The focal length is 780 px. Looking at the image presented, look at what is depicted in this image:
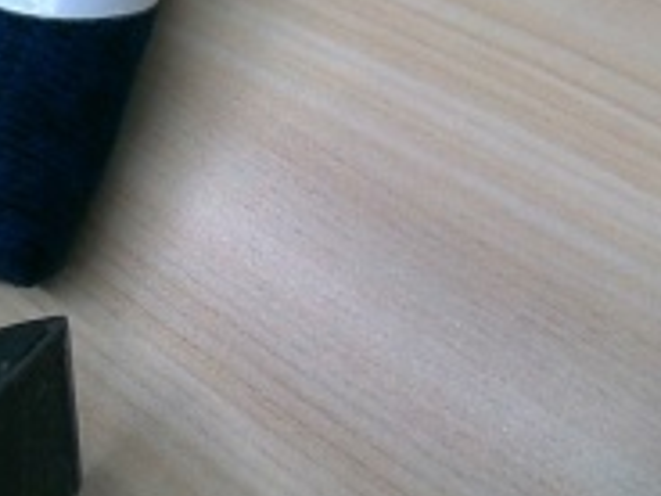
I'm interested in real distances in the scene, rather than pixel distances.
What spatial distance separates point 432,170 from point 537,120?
0.81 inches

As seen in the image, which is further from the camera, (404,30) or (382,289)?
(404,30)

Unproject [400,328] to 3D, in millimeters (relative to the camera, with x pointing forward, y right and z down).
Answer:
(113, 10, 12)

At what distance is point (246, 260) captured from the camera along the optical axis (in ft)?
0.392

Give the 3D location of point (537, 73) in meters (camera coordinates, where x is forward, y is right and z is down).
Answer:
(0.136, 0.036, -0.030)

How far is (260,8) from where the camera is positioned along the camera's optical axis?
145mm

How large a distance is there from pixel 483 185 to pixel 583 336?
1.14 inches

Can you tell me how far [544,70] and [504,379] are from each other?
58 millimetres

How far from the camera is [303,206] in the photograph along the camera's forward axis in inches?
4.87

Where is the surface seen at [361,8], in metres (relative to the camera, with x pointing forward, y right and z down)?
(0.144, 0.006, -0.043)

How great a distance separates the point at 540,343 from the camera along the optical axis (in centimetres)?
11.1

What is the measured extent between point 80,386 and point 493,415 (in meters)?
0.058

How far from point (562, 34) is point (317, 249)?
0.061 metres

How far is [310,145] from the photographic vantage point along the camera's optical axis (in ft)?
0.425

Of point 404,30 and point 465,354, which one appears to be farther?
point 404,30

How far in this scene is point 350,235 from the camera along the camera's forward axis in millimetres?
121

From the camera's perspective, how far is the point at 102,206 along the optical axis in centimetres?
12.5

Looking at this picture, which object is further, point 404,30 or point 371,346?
point 404,30

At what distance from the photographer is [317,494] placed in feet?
0.333

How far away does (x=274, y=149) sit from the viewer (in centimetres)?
12.9

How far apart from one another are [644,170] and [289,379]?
0.066 metres
